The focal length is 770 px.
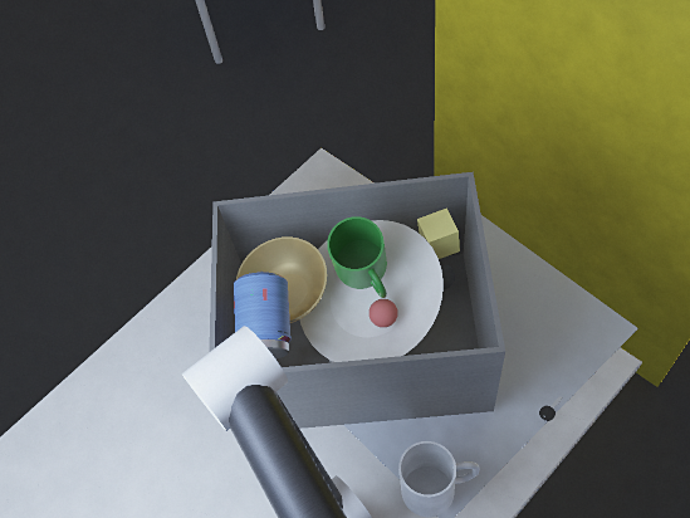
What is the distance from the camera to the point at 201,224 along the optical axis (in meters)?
2.376

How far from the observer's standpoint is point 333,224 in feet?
4.127

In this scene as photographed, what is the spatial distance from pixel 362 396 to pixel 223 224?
350mm

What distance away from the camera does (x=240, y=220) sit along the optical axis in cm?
123.2

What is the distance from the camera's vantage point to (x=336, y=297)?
3.941 feet

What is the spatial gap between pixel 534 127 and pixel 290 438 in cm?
104.3

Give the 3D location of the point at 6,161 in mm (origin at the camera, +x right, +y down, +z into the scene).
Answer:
(-1144, -329, 2597)

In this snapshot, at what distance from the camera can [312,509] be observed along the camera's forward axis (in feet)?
2.454

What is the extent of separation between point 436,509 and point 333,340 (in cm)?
29.0

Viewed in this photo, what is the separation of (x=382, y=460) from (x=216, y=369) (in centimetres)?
46.3

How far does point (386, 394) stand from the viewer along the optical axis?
44.04 inches

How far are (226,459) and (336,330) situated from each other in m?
0.274

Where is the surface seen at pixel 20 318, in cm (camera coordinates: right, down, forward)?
(-96.5, 17.7, 225.8)

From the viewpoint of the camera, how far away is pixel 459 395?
1139mm

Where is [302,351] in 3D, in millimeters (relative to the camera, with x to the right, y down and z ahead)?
(-72, 155, 1288)

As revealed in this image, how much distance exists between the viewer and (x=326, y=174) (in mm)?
1489

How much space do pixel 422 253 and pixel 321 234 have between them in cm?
19.9

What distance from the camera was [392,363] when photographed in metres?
1.031
